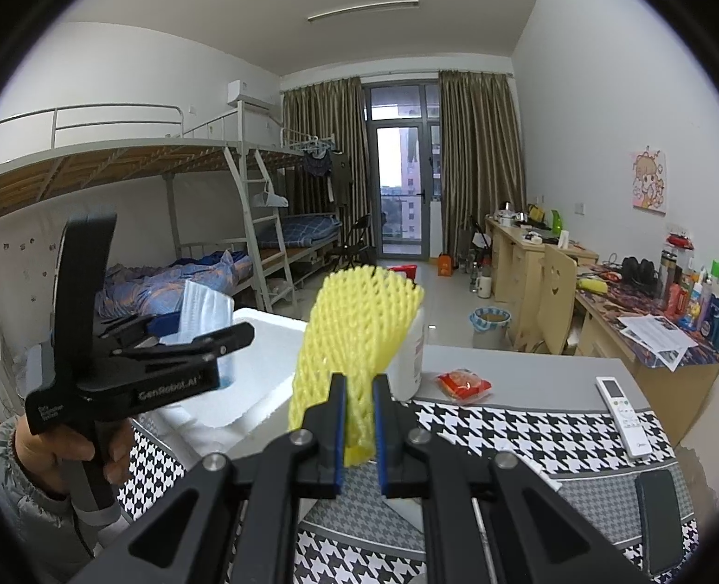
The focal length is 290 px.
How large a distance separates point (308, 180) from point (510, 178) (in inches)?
110.56

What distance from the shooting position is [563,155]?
69.90 inches

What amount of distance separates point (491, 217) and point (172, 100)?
3.705 m

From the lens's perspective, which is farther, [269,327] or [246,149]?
[246,149]

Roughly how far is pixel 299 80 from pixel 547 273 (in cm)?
430.4

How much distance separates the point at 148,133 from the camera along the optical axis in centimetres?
175.4

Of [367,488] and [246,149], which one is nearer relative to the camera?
[367,488]

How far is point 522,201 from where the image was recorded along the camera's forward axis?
3.114m

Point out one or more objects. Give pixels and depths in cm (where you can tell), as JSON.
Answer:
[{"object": "red packet", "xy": [465, 383], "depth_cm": 39.2}, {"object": "dark phone", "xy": [660, 517]}, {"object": "yellow foam net sleeve", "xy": [358, 336]}, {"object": "box", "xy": [266, 364], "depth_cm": 34.0}, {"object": "mask", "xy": [205, 313], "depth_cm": 20.0}, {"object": "white remote", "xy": [623, 415]}]

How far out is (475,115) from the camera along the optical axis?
2.956m

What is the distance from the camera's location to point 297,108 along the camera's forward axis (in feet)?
11.728

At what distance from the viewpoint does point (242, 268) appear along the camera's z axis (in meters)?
1.946

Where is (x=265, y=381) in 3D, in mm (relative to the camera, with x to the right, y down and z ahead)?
(-126, 118, 351)

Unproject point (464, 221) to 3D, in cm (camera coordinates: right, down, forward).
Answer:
(135.9, -92.5, 345.0)

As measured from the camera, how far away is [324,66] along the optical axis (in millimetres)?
3247

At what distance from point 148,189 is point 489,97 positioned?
4023 mm

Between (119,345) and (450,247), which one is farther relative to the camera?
(450,247)

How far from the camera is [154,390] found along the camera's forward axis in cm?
10.8
